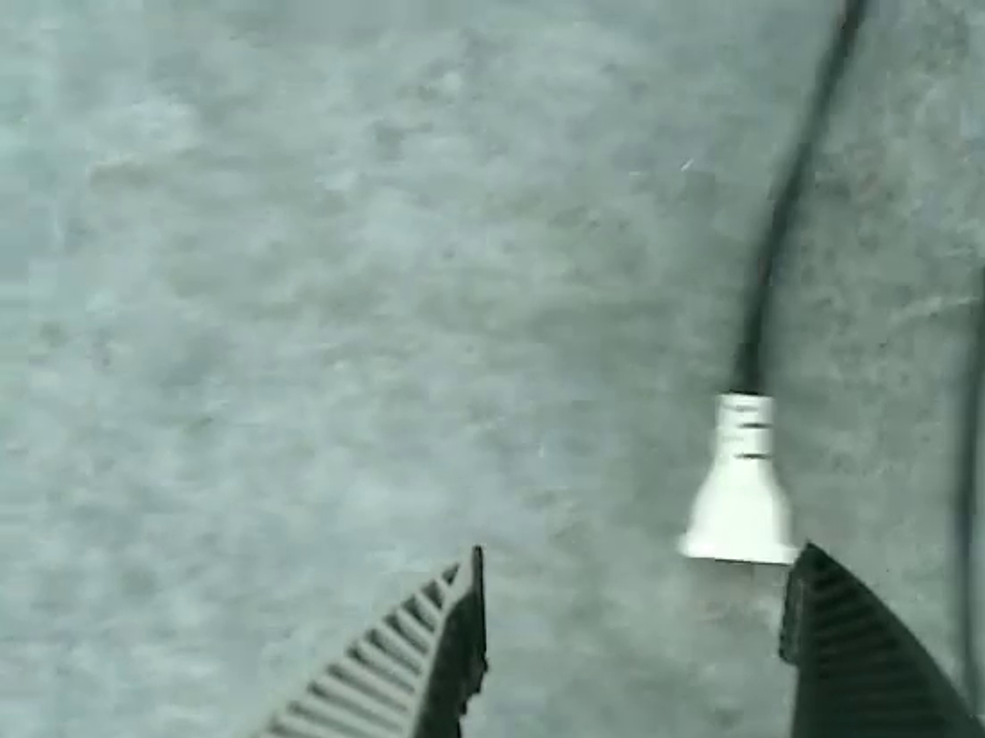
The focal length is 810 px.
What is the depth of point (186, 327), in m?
0.174
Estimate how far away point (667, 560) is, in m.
0.194
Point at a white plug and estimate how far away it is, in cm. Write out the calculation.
Pixel: (740, 517)
Endpoints: (737, 560), (752, 396)
Span in the image = √((752 − 737)² + (560 − 396)²) = 165 px
Physical span ≈ 4.0 cm
Distance from the camera = focal length × physical span / span in the image = 810 × 4.0 / 165 = 19.6 cm
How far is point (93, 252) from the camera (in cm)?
17.0
